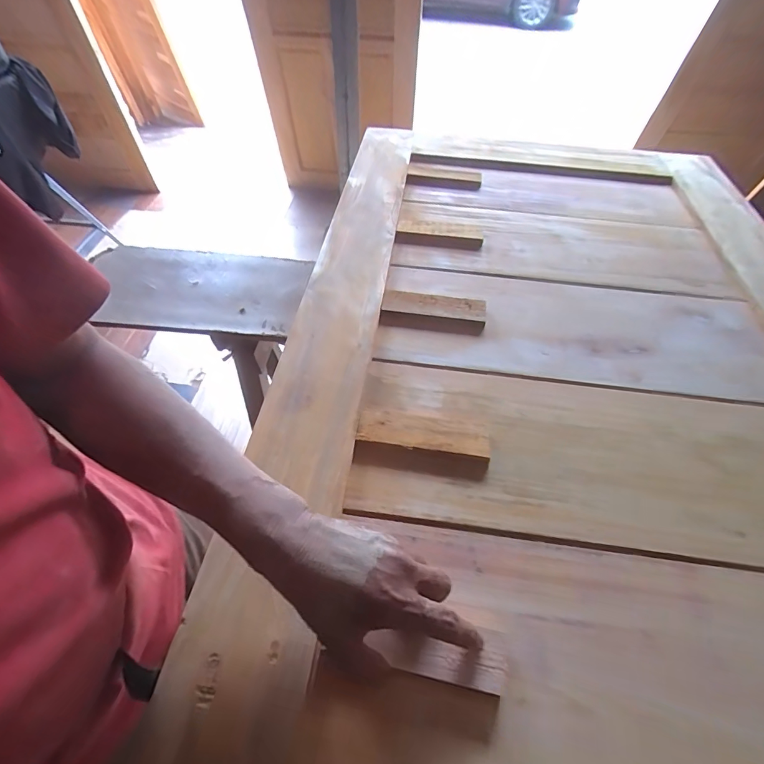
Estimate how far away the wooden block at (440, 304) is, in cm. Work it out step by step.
Edges: (382, 300), (486, 312)
True size ≈ 15.5 cm
Apparent size = √((486 − 382)² + (312 − 300)²) = 105 px
Focal length ≈ 420 px
Distance = focal length × true size / apparent size = 420 × 15.5 / 105 = 62.0 cm
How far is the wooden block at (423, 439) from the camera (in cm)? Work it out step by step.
Edges: (358, 422), (490, 442)
True size ≈ 15.3 cm
Apparent size = √((490 − 358)² + (442 − 422)²) = 134 px
Distance = focal length × true size / apparent size = 420 × 15.3 / 134 = 48.0 cm
